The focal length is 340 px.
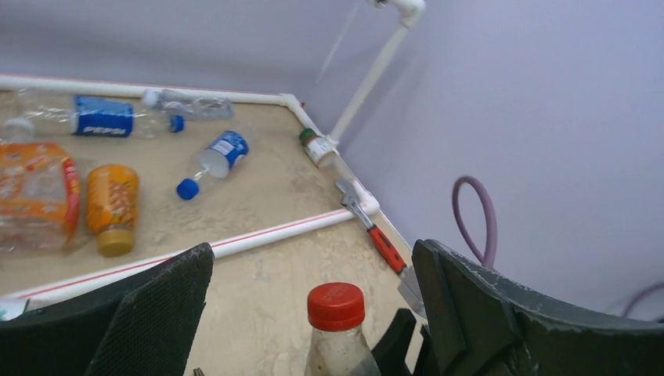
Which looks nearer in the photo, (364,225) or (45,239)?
(45,239)

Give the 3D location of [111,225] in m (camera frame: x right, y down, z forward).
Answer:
(-0.280, 0.044, 0.416)

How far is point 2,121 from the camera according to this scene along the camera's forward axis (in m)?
0.482

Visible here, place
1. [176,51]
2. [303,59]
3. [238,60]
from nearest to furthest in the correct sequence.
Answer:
[176,51] < [238,60] < [303,59]

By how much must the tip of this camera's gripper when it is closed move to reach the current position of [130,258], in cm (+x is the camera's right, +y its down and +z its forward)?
(-26.5, 6.6, 29.4)

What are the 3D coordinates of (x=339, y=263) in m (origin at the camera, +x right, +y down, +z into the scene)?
(0.006, 0.136, 0.619)

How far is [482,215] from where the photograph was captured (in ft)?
2.248

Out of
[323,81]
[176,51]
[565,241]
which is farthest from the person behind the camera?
[323,81]

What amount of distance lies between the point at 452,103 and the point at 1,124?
0.755m

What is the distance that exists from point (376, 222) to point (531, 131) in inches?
13.89

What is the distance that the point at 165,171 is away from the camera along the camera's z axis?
0.563 metres

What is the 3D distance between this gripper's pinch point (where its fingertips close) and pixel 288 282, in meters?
0.416

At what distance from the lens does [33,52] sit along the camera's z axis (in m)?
0.525

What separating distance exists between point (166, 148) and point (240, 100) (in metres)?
0.259

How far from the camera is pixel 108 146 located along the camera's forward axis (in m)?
0.538

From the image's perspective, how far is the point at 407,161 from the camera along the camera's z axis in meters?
0.791

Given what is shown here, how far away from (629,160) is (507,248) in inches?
9.75

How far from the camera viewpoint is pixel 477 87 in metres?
0.657

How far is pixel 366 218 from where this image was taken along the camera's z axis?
2.282 ft

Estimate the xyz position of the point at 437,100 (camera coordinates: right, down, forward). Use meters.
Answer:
(0.215, -0.189, 0.718)

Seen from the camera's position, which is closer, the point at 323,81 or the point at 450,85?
the point at 450,85

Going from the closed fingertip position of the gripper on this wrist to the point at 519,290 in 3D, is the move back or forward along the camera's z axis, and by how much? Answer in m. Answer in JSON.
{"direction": "back", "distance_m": 0.057}

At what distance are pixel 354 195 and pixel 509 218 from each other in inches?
12.06

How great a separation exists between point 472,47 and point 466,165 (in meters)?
0.230

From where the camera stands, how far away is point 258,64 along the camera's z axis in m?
0.794

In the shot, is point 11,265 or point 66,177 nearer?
point 11,265

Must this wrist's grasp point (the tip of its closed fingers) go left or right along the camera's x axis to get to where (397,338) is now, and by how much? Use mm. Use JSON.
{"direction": "right", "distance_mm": 60}
